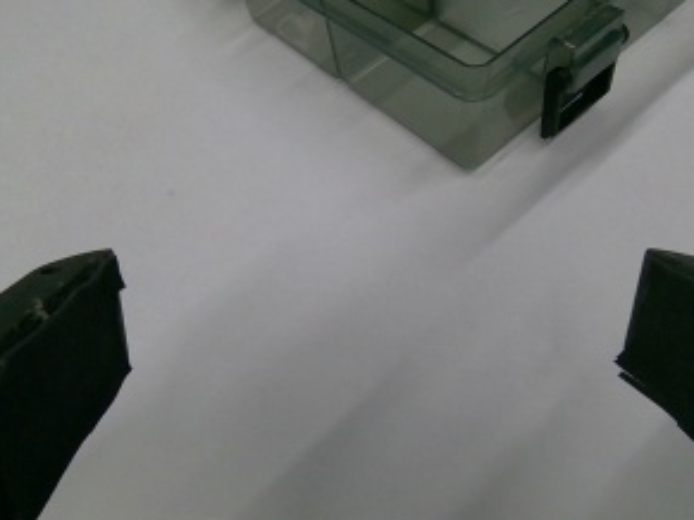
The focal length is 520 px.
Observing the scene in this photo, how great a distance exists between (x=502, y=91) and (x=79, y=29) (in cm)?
20.9

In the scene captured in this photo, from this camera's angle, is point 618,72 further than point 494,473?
Yes

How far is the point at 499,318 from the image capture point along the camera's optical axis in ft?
0.453

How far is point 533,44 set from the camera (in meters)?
0.132

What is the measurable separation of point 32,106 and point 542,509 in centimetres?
24.0

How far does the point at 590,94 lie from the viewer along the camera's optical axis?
0.161 metres

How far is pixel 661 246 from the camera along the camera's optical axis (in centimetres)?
14.1

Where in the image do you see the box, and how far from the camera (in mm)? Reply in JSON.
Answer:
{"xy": [502, 72], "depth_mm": 132}

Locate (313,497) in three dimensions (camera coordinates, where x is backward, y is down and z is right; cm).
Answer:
(-12.3, 5.7, -0.8)

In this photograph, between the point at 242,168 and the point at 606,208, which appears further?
the point at 242,168

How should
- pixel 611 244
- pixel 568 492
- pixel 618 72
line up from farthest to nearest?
pixel 618 72, pixel 611 244, pixel 568 492

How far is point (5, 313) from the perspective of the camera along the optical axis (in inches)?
2.64

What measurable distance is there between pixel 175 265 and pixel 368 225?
6.3 centimetres

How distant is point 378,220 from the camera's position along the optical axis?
16.0cm

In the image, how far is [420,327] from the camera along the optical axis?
14.0 cm

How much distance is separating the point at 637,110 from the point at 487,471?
4.80 inches

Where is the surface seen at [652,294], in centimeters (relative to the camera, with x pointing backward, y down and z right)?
(-8.4, 0.6, 5.0)

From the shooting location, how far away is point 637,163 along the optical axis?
6.13 inches
